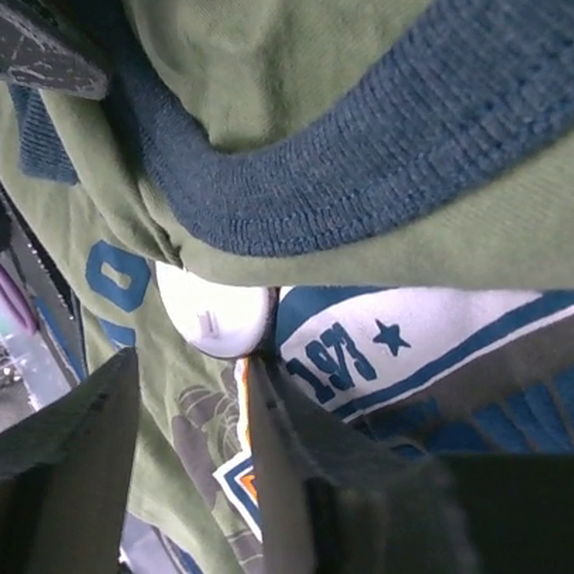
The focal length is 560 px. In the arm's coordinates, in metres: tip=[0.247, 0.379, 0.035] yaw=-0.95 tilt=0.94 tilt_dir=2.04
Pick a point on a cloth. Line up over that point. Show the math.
Cloth: pixel (515, 368)
Spot straight below the gripper: (202, 354)
Gap right in the image ≈ 0.066 m
Gap up in the image ≈ 0.051 m (as if seen from straight overhead; perspective puts the point's pixel below the landing spot)
Image right, in the arm's axes = (cos(yaw), sin(yaw)) = (cos(-0.95), sin(-0.95)) = (0.582, -0.813)
Image up, in the arm's axes = (-sin(yaw), cos(yaw)) = (0.813, 0.582)
Move = gap right × image right + gap up × image up = 0.066 × (0.582, -0.813) + 0.051 × (0.813, 0.582) = (0.080, -0.024) m
Target = tip + move = (0.247, 0.379) + (0.080, -0.024) = (0.327, 0.355) m
Distance to move = √(0.080² + (-0.024)²) = 0.084 m
Lined up before the move (within 0.02 m)? 0.084 ≥ 0.02, so no
